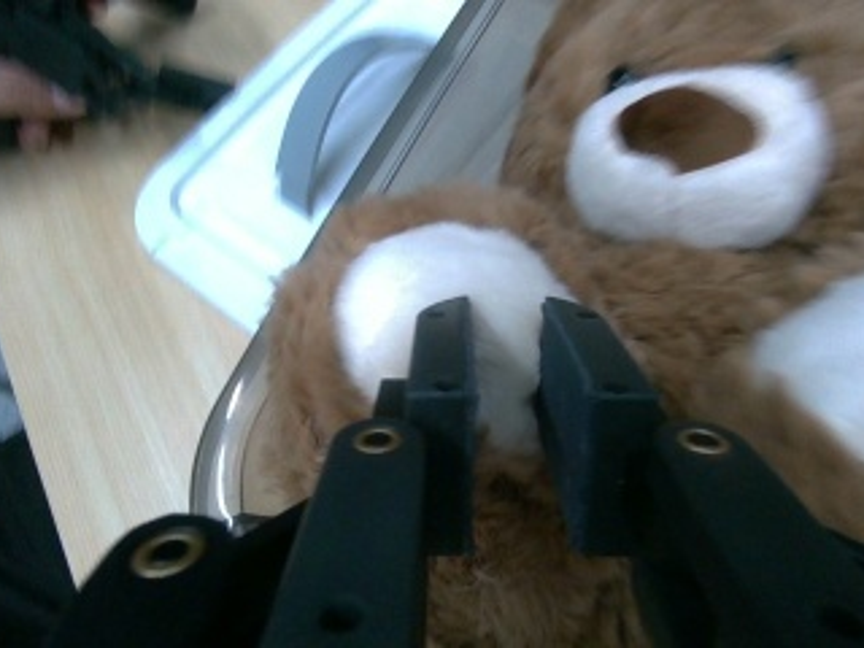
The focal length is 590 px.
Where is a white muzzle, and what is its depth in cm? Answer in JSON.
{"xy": [700, 149], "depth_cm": 15.3}
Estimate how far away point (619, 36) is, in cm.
17.2
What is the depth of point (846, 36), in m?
0.151
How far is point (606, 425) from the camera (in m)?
0.077
